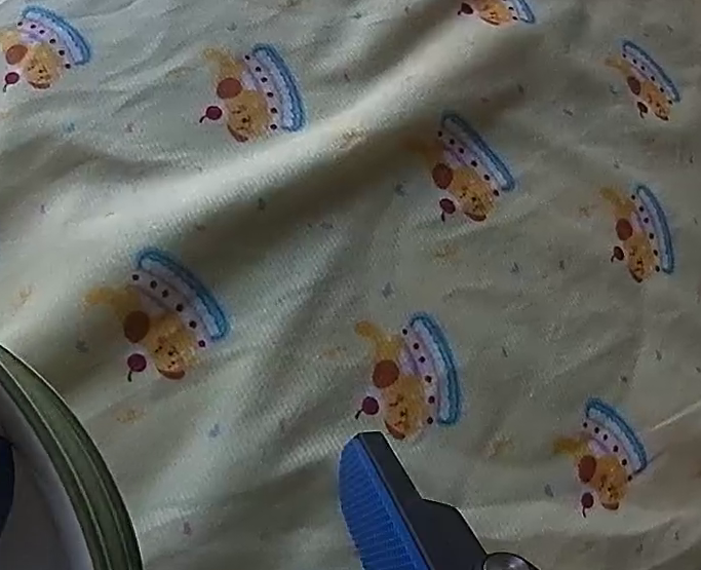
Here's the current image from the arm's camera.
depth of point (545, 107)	240 millimeters
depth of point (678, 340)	232 millimeters
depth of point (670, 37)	273 millimeters
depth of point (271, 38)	222 millimeters
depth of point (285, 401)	190 millimeters
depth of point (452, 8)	242 millimeters
